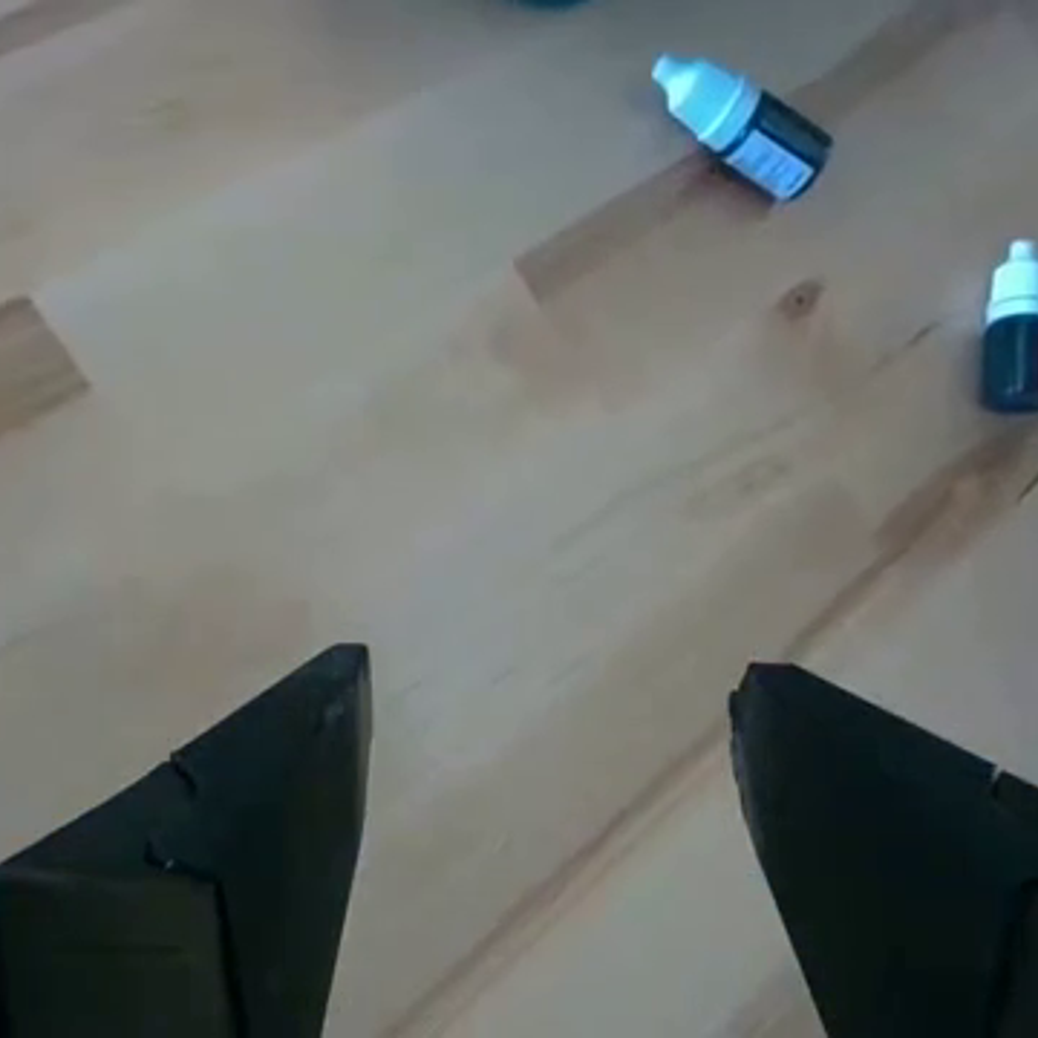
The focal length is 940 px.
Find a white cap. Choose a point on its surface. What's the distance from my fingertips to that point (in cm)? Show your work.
Where the fingertips would meet: pixel (561, 692), depth ≈ 11.0 cm
White cap: pixel (713, 99), depth ≈ 22.7 cm
Forward = object depth - fingertip depth = 22.7 - 11.0 = 11.7 cm
Right of the fingertips ≈ 4.8 cm
Down from the fingertips ≈ -12.4 cm
Distance = sqrt(forward^2 + right^2 + down^2) = sqrt(11.7^2 + 4.8^2 + (-12.4)^2) = 17.7 cm
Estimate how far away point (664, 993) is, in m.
0.213
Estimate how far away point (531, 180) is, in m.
0.224
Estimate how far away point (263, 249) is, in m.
0.201
